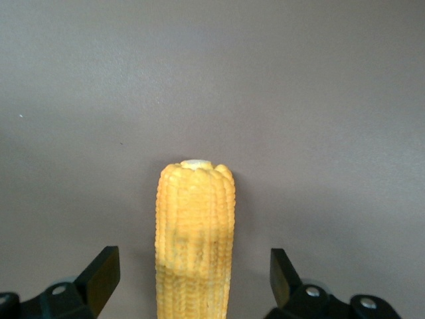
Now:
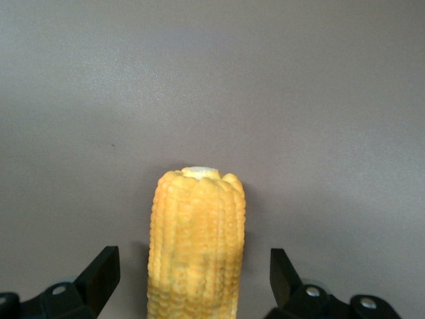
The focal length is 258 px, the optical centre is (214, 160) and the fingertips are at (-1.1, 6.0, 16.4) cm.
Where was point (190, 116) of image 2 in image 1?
[187, 116]
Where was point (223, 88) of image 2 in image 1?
[214, 90]
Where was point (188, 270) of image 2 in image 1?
[188, 244]
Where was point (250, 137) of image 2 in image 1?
[239, 133]
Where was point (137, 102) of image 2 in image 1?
[140, 106]
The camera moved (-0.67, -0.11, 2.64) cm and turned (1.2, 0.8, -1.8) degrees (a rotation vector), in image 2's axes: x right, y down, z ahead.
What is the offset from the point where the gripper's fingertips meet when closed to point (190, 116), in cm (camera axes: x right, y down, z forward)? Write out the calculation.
Same point in image 1: (187, 116)
Lens distortion: small
With the camera's turn undone = (187, 116) rotated by (-1.2, -0.8, 1.8) degrees = (185, 121)
Shift in x = 185 - 190 = -5 px, too small to triangulate
Depth by eye ≈ 16.4 cm
Right of the camera = (x - centre x) · depth / focal length = (190 - 214) · 16.4 / 258 = -1.5 cm
Down from the camera = (y - centre y) · depth / focal length = (116 - 160) · 16.4 / 258 = -2.8 cm
Offset = (right, down, depth) - fingertips = (-1.5, -2.8, 16.4) - (-1.1, 6.0, 16.4) = (-0.4, -8.8, 0.0) cm
Between the fingers? no
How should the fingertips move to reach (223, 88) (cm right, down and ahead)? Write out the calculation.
Same point in image 1: (214, 90)
Lens distortion: small
With the camera's turn undone = (214, 90) rotated by (-1.2, -0.8, 1.8) degrees = (213, 96)
Shift in x = 213 - 223 = -10 px
Pixels from centre = 213 - 214 = -1 px
Depth = (focal length · move right - pixels from centre · move ahead) / shift = (258 · (-0.67) - (-1) · 2.64) / (-10) = (-172.86 - (-2.64)) / (-10) = -170.22 / (-10) = 17.0 cm
Right of the camera = (x - centre x) · depth / focal length = (223 - 214) · 17.0 / 258 = 0.6 cm
Down from the camera = (y - centre y) · depth / focal length = (88 - 160) · 17.0 / 258 = -4.7 cm
Offset = (right, down, depth) - fingertips = (0.6, -4.7, 17.0) - (-1.1, 6.0, 16.4) = (1.7, -10.7, 0.6) cm
Between the fingers? no
